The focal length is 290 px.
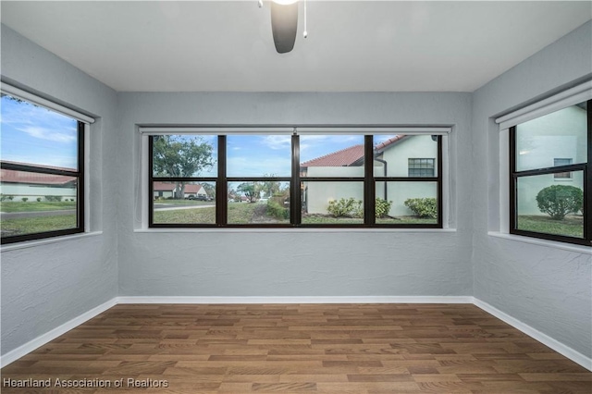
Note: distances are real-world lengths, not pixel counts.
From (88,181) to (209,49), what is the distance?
6.60 ft

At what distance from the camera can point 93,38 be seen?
7.61ft

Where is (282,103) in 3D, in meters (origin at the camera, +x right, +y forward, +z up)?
(-0.16, 3.49, 1.13)

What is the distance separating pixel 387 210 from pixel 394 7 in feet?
7.69

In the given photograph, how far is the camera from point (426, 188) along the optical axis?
3.72 m

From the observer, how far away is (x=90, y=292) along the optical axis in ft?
10.1

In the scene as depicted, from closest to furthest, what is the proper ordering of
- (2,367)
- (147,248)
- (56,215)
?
(2,367) → (56,215) → (147,248)

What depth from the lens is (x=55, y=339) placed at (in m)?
2.60

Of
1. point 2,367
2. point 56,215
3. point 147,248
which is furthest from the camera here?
point 147,248

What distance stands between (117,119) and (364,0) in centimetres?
308

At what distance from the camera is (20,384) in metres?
2.01

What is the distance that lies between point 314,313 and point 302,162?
182 centimetres

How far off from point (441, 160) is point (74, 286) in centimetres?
435

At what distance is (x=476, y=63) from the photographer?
2.74 meters

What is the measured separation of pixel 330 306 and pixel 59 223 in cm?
301

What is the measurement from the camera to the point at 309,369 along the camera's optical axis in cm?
218

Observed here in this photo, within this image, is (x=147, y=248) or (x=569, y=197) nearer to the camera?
(x=569, y=197)

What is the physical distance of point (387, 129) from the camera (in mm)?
3525

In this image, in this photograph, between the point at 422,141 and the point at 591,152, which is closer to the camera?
the point at 591,152

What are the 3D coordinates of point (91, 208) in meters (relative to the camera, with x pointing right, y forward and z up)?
(-2.28, 3.21, -0.13)

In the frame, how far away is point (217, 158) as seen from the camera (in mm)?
3697

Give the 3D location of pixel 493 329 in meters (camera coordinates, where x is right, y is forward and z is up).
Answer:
(1.91, 2.80, -1.29)

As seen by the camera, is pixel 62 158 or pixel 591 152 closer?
pixel 591 152
